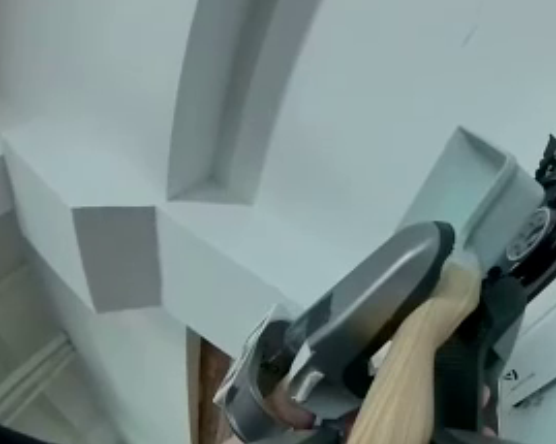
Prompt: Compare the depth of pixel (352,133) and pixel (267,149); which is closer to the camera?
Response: pixel (352,133)

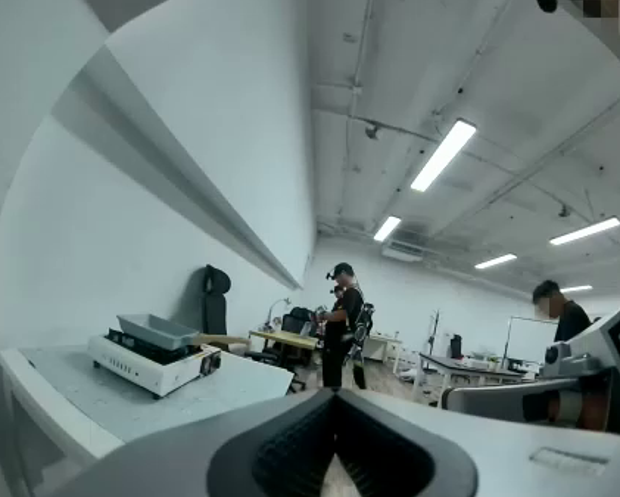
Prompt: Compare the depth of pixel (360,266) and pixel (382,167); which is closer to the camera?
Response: pixel (382,167)

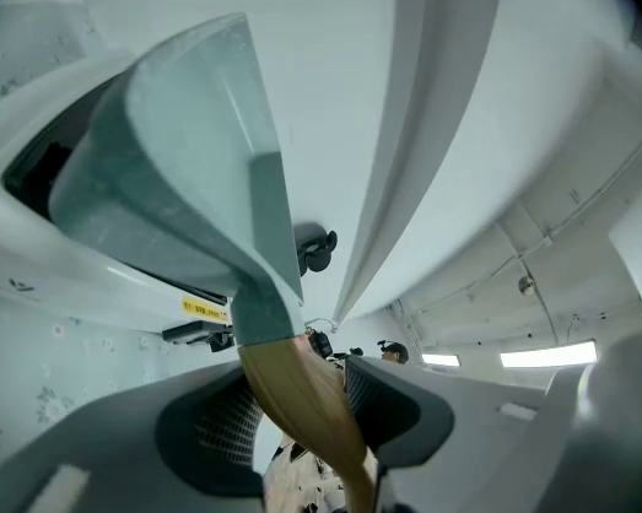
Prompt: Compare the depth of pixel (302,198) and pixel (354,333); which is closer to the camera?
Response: pixel (302,198)

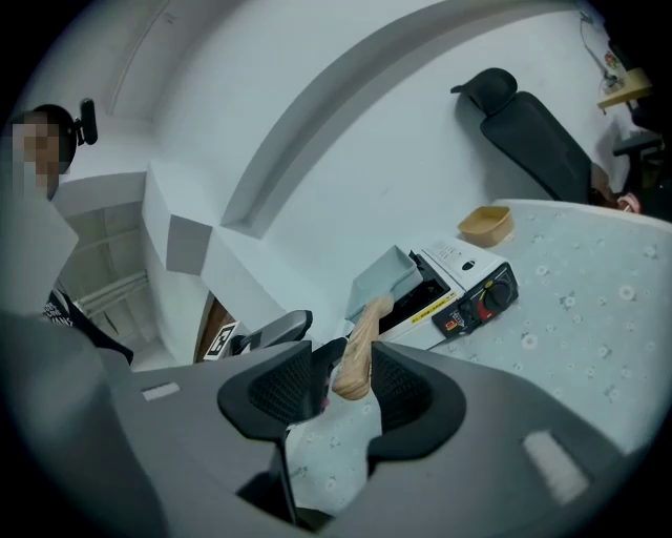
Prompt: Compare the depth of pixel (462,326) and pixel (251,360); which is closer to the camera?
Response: pixel (251,360)

